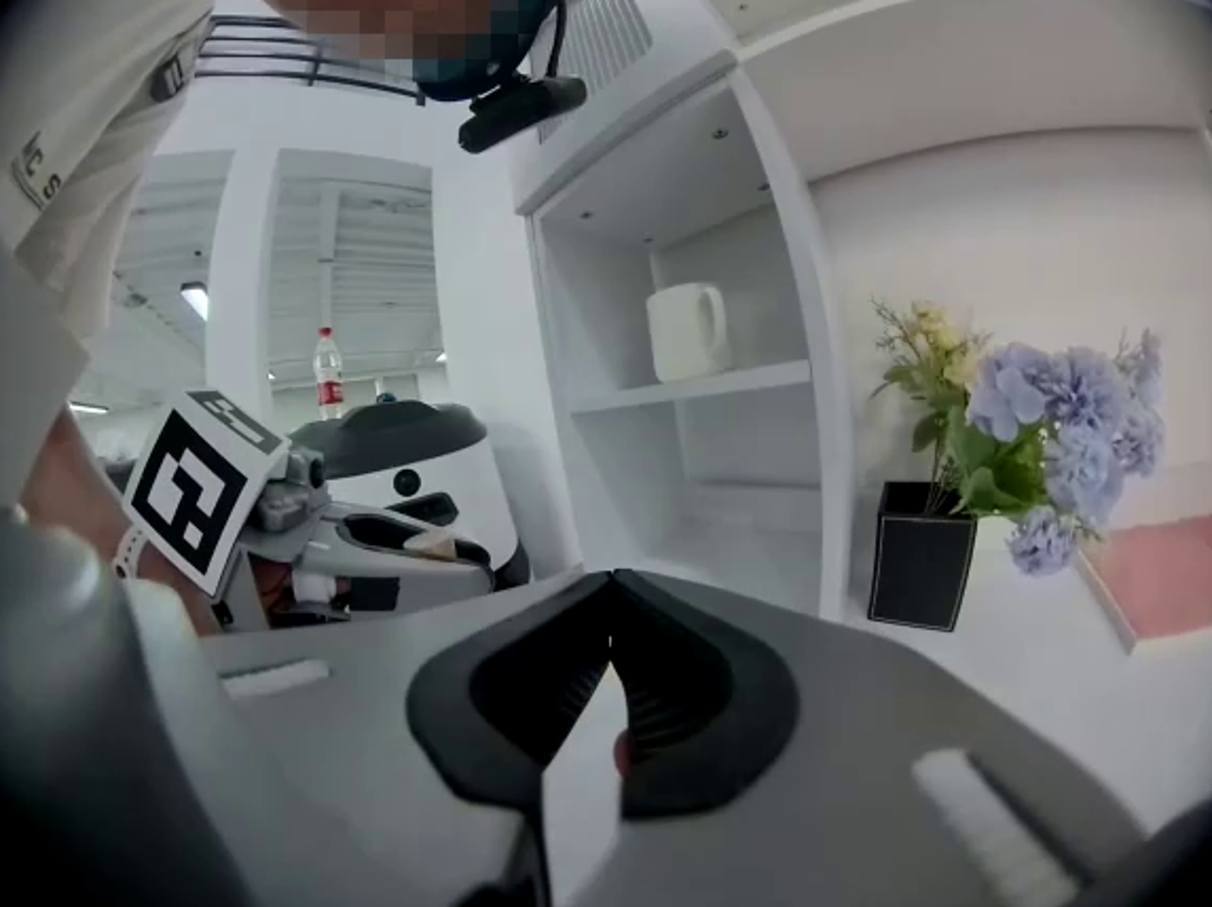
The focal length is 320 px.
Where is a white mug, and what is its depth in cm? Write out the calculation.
Position in the image: (690, 343)
Edge pixels: (652, 336), (726, 327)
Size in pixels = sqrt((726 - 652)**2 + (336 - 327)**2) = 75 px
True size ~ 7.3 cm
Distance = focal length * true size / size in pixels = 320 * 7.3 / 75 = 31.1 cm
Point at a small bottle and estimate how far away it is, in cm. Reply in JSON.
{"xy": [328, 364], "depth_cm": 59.5}
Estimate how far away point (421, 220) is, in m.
1.813
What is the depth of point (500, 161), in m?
0.778
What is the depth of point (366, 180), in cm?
110.7
